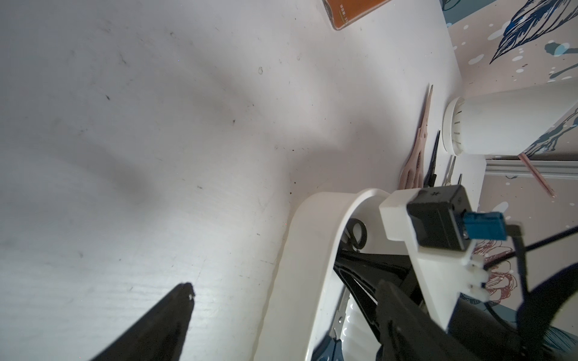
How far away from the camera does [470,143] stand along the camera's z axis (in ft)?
1.319

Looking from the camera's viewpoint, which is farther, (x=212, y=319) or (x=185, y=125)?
(x=212, y=319)

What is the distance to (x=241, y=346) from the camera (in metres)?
0.175

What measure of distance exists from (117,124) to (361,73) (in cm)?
24.6

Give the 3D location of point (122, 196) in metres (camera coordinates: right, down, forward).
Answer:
(-0.096, 0.011, 0.120)

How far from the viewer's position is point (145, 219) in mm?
127

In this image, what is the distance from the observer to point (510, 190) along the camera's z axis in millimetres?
690

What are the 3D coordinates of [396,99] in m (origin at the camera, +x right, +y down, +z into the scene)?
(0.167, -0.108, 0.304)

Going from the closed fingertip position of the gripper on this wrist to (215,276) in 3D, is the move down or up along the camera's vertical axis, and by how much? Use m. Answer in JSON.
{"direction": "down", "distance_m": 0.022}

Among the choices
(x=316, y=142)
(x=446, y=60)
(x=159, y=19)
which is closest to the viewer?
(x=159, y=19)

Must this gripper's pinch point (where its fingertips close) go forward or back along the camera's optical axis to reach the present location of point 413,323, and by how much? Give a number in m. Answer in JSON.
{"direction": "back", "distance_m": 0.025}

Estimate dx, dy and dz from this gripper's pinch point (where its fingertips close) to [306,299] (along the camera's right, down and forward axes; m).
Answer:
(0.015, 0.031, 0.049)

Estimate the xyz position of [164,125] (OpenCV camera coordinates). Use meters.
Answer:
(-0.077, -0.031, 0.130)

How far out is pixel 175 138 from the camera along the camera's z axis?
0.439ft

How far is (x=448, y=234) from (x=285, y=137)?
0.135m

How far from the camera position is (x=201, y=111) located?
5.59 inches

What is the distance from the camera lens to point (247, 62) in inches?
6.29

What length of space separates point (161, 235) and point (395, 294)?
0.446ft

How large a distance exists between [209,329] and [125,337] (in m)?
0.114

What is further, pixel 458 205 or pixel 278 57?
pixel 278 57

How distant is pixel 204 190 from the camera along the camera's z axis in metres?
0.147

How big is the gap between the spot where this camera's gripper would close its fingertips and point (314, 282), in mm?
53

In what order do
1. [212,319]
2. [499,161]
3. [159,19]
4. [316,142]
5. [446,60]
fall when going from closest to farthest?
[159,19]
[212,319]
[316,142]
[446,60]
[499,161]

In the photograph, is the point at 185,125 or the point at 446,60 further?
the point at 446,60

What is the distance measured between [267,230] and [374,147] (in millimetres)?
186

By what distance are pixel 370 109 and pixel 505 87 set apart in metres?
0.534

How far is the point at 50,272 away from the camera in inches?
4.11
